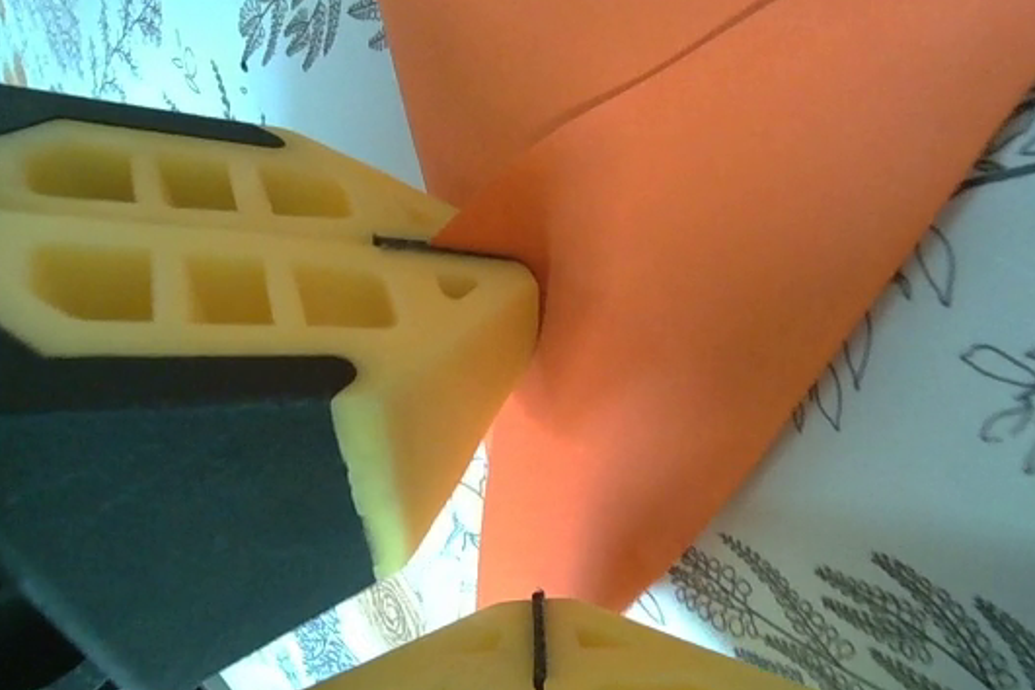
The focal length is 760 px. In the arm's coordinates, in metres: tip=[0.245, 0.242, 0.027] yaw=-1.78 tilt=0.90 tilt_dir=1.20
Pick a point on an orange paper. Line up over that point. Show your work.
Orange paper: at (700, 96)
Going straight down, the gripper lands at: (621, 588)
Error right in the image ~ 0.009 m
Error up in the image ~ 0.062 m
Image right, in the arm's axes = (cos(yaw), sin(yaw)) = (cos(-1.78), sin(-1.78)) = (-0.208, -0.978)
Image up, in the arm's axes = (-sin(yaw), cos(yaw)) = (0.978, -0.208)
Move = error right * image right + error up * image up = 0.009 * (-0.208, -0.978) + 0.062 * (0.978, -0.208) = (0.059, -0.022) m
New position = tip + move = (0.245, 0.242) + (0.059, -0.022) = (0.304, 0.220) m
Distance to move = sqrt(0.059**2 + (-0.022)**2) = 0.063 m
Lined up before the move (within 0.02 m)? 0.063 >= 0.02, so no
